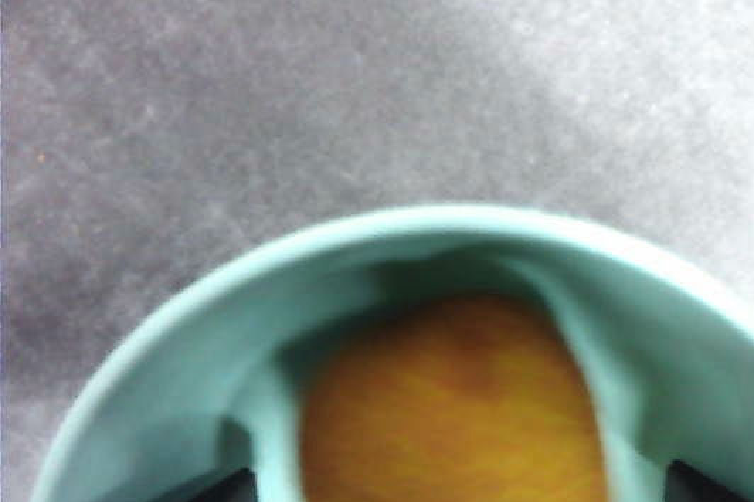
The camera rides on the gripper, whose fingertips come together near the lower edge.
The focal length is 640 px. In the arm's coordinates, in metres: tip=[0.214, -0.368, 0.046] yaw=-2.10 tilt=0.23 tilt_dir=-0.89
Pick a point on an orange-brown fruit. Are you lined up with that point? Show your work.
Orange-brown fruit: pixel (455, 472)
Where the gripper would land: (469, 483)
Error right in the image ≈ -0.004 m
Error up in the image ≈ 0.011 m
Image right, in the arm's axes = (cos(yaw), sin(yaw)) = (cos(-2.10), sin(-2.10)) = (-0.505, -0.863)
Image up, in the arm's axes = (-sin(yaw), cos(yaw)) = (0.863, -0.505)
Move = error right · image right + error up · image up = -0.004 · (-0.505, -0.863) + 0.011 · (0.863, -0.505) = (0.012, -0.002) m
Goal = tip + move = (0.214, -0.368) + (0.012, -0.002) = (0.226, -0.370) m
Distance to move = √(0.012² + (-0.002)²) = 0.012 m
Lined up (within 0.02 m)? 0.012 < 0.02, so yes
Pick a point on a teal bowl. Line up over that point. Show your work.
Teal bowl: pixel (695, 383)
Where the gripper would land: (469, 483)
Error right in the image ≈ 0.035 m
Error up in the image ≈ 0.023 m
Image right, in the arm's axes = (cos(yaw), sin(yaw)) = (cos(-2.10), sin(-2.10)) = (-0.505, -0.863)
Image up, in the arm's axes = (-sin(yaw), cos(yaw)) = (0.863, -0.505)
Move = error right · image right + error up · image up = 0.035 · (-0.505, -0.863) + 0.023 · (0.863, -0.505) = (0.002, -0.042) m
Goal = tip + move = (0.214, -0.368) + (0.002, -0.042) = (0.216, -0.410) m
Distance to move = √(0.002² + (-0.042)²) = 0.042 m
Lined up before moving (within 0.02 m)? 0.042 ≥ 0.02, so no
